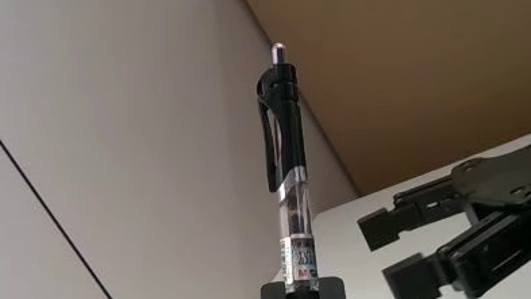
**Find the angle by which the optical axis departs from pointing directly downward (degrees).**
80°

